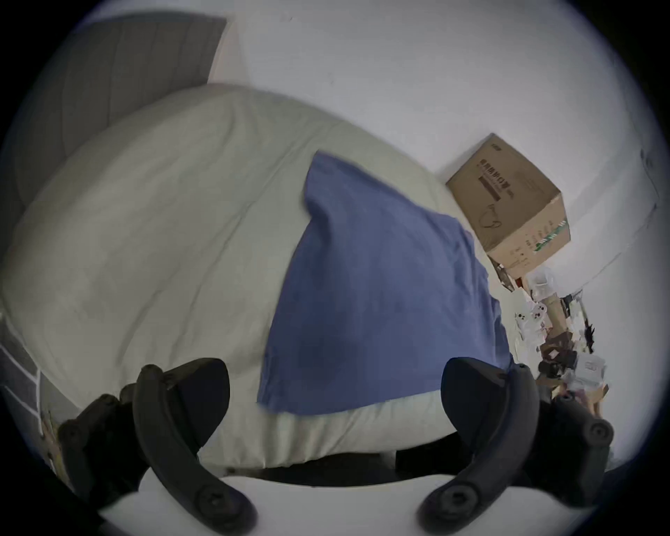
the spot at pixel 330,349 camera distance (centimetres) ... 21
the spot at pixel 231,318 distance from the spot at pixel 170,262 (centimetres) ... 10
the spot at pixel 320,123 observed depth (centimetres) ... 60
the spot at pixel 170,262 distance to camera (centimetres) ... 17
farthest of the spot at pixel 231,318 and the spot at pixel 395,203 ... spot at pixel 395,203
